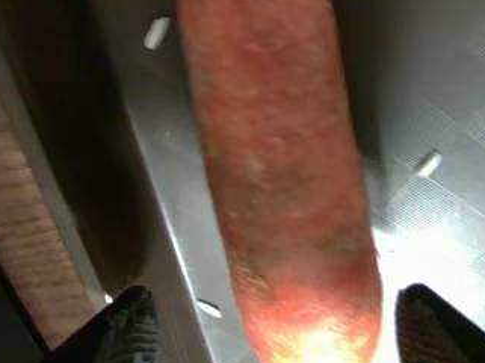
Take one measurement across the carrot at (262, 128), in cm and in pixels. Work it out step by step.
True size ~ 2.4 cm
Endpoints: (201, 139), (348, 114)
Size in pixels = sqrt((348 - 201)**2 + (139 - 114)**2) = 149 px
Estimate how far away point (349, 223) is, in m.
0.080
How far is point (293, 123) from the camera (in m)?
0.071
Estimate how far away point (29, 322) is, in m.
0.120
